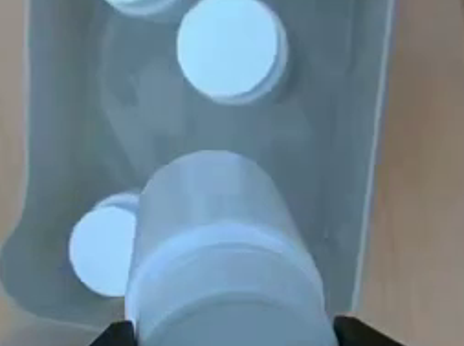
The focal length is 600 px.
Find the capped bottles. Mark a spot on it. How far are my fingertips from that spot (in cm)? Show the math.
Where the fingertips would meet: pixel (228, 340), depth ≈ 11.0 cm
Capped bottles: pixel (232, 43), depth ≈ 21.0 cm
Forward = object depth − fingertip depth = 21.0 − 11.0 = 10.0 cm
Right of the fingertips ≈ 1.1 cm
Down from the fingertips ≈ -8.8 cm
Straight-line distance = √(forward² + right² + down²) = √(10.0² + 1.1² + (-8.8)²) = 13.4 cm
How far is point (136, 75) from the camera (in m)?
0.29
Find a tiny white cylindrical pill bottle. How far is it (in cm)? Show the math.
Position in the image: (228, 326)
Opposite edges: (128, 318), (322, 289)
Span in the image = √((322 − 128)² + (318 − 289)²) = 196 px
Actual span ≈ 3.6 cm
Distance = focal length × actual span / span in the image = 600 × 3.6 / 196 = 11.0 cm
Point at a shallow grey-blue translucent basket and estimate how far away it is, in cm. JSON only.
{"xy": [382, 66], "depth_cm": 20.5}
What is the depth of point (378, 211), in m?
0.28
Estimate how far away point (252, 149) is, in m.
0.28
